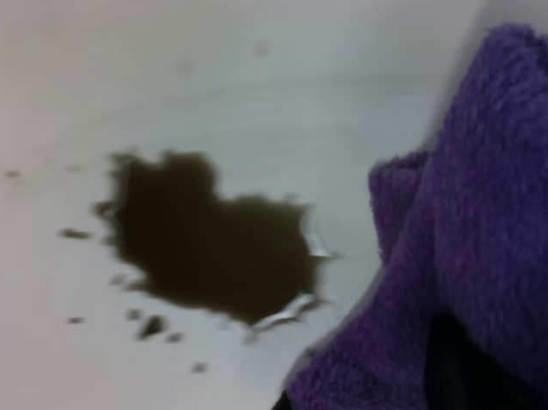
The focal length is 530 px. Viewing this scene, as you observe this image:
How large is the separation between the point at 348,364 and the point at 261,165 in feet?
0.193

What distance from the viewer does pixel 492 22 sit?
12.3 cm

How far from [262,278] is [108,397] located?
2.55 inches

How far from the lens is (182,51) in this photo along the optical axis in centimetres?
14.1

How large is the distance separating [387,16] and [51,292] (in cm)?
12.4

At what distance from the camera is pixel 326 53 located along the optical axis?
0.133 meters

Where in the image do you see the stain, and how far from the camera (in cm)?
(215, 245), 14.8 cm

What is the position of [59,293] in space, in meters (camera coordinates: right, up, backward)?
(-0.065, -0.027, -0.161)

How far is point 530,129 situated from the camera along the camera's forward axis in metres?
0.108

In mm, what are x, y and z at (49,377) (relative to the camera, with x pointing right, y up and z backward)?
(-71, -55, -167)

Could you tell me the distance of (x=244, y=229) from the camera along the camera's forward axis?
14.5 centimetres

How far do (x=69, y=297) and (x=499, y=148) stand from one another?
0.414ft

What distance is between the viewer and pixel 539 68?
113 mm

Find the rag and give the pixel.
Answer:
[482, 215]

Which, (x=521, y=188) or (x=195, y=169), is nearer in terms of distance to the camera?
(x=521, y=188)

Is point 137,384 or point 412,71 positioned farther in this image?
point 137,384

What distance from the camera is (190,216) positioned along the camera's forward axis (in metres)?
0.148

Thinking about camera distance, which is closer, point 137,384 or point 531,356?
point 531,356

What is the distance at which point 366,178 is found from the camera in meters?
0.135
